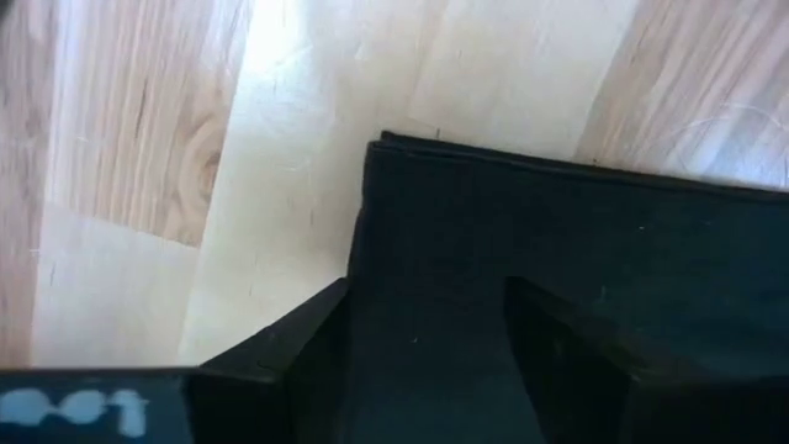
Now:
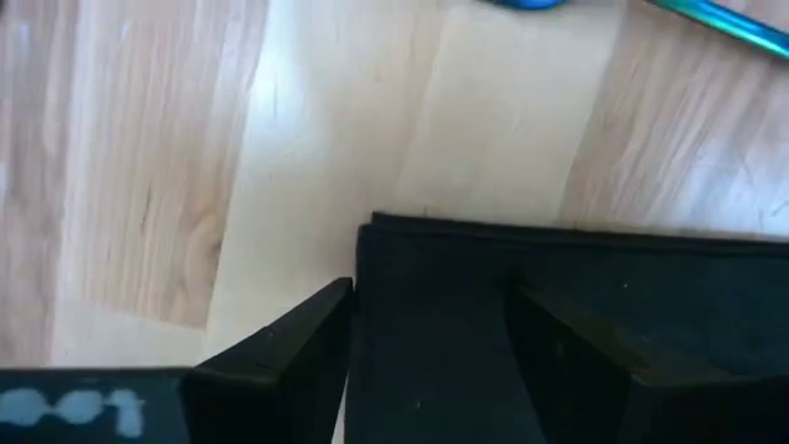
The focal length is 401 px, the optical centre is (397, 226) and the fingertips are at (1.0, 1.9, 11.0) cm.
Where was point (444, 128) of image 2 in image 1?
[464, 44]
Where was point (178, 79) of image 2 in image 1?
out of view
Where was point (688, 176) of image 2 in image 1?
[718, 117]
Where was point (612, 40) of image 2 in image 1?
out of view
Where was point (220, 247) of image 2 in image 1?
[218, 158]
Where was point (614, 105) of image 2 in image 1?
[650, 28]
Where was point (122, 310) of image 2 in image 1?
[113, 221]
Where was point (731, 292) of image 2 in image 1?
[748, 242]
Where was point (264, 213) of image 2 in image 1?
[266, 125]
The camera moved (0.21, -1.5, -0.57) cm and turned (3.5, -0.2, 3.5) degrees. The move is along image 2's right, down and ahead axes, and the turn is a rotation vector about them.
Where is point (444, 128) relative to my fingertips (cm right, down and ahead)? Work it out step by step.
Match in image 1: (464, 44)
Lens distortion: small
Without the rotation = (464, 44) rotated by (-3.5, 0.2, -3.5) degrees = (453, 69)
Parallax in y = 69 - 128 = -59 px
Pixels from centre = 69 - 226 = -157 px
Depth = (focal length * move down - pixels from centre * move ahead) / parallax = (401 * (-1.5) - (-157) * (-0.57)) / (-59) = (-601.5 - 89.49) / (-59) = -690.99 / (-59) = 11.7 cm
Right of the camera = (x - centre x) * depth / focal length = (444 - 397) * 11.7 / 401 = 1.4 cm
Down from the camera = (y - centre y) * depth / focal length = (128 - 226) * 11.7 / 401 = -2.9 cm
Offset = (right, down, depth) - fingertips = (1.4, -2.9, 11.7) - (1.0, 1.9, 11.0) = (0.4, -4.8, 0.7) cm
Would the fingertips close on that exact spot? no
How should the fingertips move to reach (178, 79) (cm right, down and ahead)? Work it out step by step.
Match in image 1: out of view, so can't triangulate
Depth by eye: about 10.5 cm
Right of the camera = (x - centre x) * depth / focal length = (178 - 397) * 10.5 / 401 = -5.7 cm
Down from the camera = (y - centre y) * depth / focal length = (79 - 226) * 10.5 / 401 = -3.8 cm
Offset = (right, down, depth) - fingertips = (-5.7, -3.8, 10.5) - (1.0, 1.9, 11.0) = (-6.7, -5.7, -0.5) cm
Would the fingertips close on that exact spot? no
